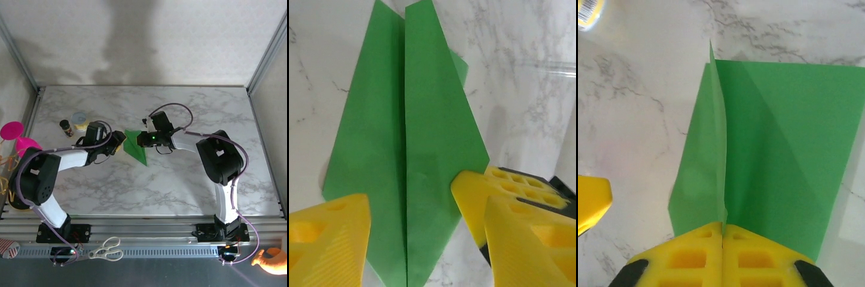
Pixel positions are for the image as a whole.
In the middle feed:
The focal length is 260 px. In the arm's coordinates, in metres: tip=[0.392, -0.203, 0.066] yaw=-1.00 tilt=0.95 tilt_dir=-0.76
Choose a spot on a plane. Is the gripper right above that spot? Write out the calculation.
Plane: at (414, 123)
Spot straight below the gripper: (338, 166)
Error right in the image ≈ 0.041 m
Error up in the image ≈ 0.015 m
Image right, in the arm's axes = (cos(yaw), sin(yaw)) = (cos(-1.00), sin(-1.00)) = (0.540, -0.841)
Image up, in the arm's axes = (-sin(yaw), cos(yaw)) = (0.841, 0.540)
Move = error right × image right + error up × image up = 0.041 × (0.540, -0.841) + 0.015 × (0.841, 0.540) = (0.035, -0.026) m
Goal = tip + move = (0.392, -0.203) + (0.035, -0.026) = (0.427, -0.229) m
Length of the move = √(0.035² + (-0.026)²) = 0.044 m
Lined up (within 0.02 m)? 0.044 ≥ 0.02, so no
